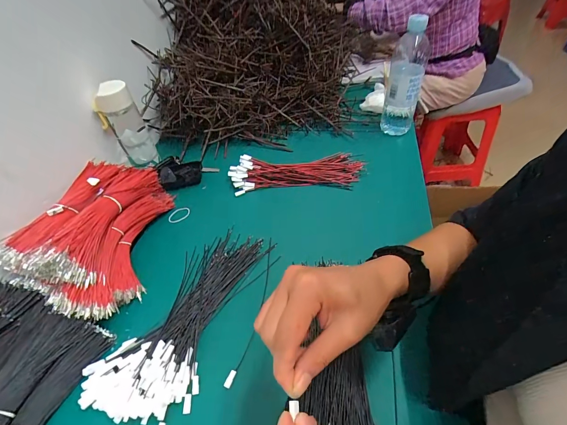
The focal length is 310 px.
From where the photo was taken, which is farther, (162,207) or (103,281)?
(162,207)

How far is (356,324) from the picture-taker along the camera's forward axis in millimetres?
232

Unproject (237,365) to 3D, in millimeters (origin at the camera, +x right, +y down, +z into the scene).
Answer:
(-57, 190, 381)

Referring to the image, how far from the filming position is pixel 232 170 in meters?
0.62

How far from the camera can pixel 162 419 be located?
34.6cm

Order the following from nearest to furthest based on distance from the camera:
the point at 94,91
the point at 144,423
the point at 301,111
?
the point at 144,423, the point at 94,91, the point at 301,111

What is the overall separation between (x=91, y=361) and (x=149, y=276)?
0.14 metres

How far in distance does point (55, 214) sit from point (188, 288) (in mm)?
218

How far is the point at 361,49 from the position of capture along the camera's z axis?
947 mm

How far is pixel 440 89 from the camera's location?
1.18 meters

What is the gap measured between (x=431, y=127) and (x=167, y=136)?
1114 mm

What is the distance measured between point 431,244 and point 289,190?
30.2cm

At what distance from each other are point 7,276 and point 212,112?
17.29 inches

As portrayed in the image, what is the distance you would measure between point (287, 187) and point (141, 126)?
31.8 centimetres

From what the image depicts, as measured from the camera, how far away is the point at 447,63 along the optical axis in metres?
1.15

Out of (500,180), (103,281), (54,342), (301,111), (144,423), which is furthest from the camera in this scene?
(500,180)

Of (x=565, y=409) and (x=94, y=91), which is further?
(x=94, y=91)

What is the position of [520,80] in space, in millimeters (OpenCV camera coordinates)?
(984, -550, 1277)

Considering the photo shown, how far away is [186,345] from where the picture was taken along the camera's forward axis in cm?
39.4

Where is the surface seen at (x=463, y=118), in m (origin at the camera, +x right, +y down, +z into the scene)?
(0.794, -0.417, 1.357)

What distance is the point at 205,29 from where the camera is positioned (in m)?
0.69

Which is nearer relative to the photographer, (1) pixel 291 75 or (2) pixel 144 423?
(2) pixel 144 423

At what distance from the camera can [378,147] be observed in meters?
0.65
